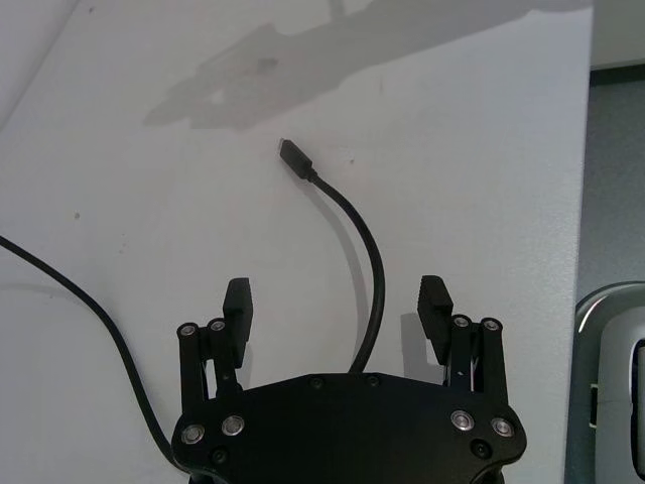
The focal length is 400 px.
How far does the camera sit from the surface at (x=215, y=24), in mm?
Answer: 366 millimeters.
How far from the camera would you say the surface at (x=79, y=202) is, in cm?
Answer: 28.7 centimeters.
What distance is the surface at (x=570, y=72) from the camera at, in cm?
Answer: 24.2 centimeters.
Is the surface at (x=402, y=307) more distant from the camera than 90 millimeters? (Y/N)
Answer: Y.
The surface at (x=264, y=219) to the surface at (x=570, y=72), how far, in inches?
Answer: 8.2 inches.
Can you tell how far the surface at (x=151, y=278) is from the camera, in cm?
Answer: 23.9 centimeters.
